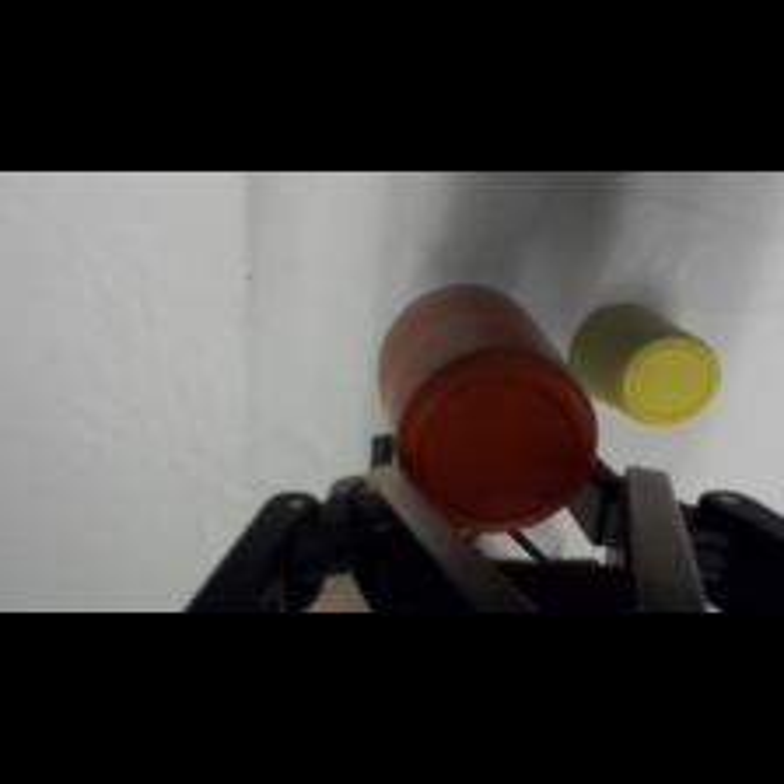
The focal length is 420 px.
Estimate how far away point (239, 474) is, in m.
0.40
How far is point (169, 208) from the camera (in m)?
0.34
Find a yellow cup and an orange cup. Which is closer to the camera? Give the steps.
Yellow cup: pixel (645, 362), depth ≈ 25.2 cm
Orange cup: pixel (484, 425), depth ≈ 12.0 cm
Comparison: 12.0 < 25.2
Answer: orange cup
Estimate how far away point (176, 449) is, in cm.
40.0
